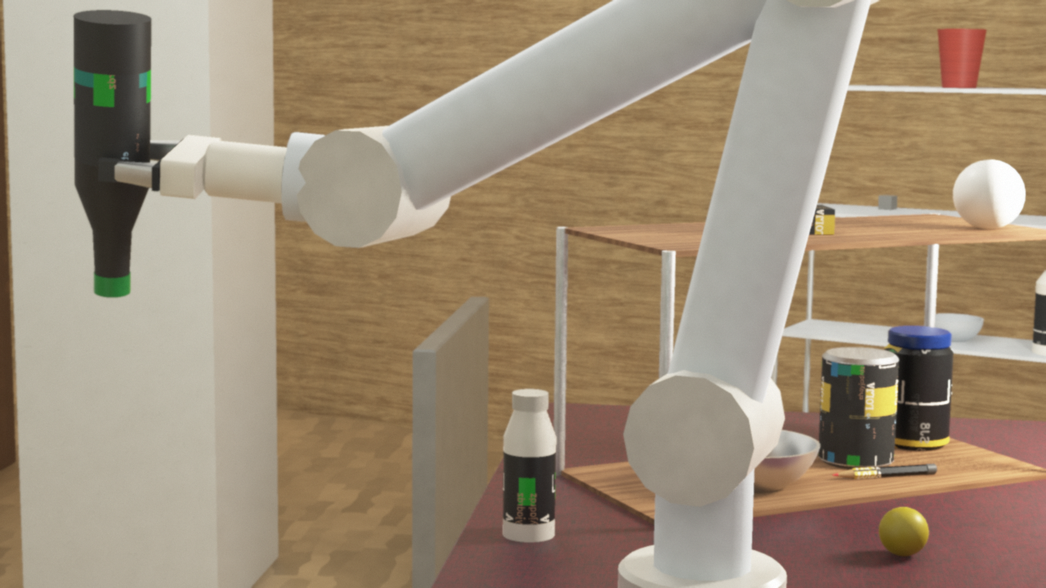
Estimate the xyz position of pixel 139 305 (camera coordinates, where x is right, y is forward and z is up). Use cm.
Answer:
(-70.2, 294.3, -2.0)

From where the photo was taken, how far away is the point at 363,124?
15.055ft

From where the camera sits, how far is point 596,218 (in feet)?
13.939

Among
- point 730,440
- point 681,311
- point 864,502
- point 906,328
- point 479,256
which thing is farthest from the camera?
point 479,256

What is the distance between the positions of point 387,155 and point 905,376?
66.3cm

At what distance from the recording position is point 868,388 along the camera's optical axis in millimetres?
1555

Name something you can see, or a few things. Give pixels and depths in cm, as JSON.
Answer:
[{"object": "can", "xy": [858, 407], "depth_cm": 155.9}, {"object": "jar", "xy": [922, 386], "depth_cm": 163.5}]

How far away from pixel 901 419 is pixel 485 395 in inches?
81.43

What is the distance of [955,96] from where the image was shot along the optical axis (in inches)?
147.21

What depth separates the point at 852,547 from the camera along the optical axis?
1337 millimetres

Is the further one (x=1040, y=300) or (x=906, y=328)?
(x=1040, y=300)

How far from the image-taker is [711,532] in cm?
113.3

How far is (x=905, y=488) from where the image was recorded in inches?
59.21

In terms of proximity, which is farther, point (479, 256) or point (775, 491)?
point (479, 256)

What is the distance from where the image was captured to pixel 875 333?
266.5cm

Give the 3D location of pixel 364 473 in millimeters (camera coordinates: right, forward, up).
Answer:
(-406, 4129, -461)

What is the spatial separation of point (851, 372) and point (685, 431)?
49.1cm

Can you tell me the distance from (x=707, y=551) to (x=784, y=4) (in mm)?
383
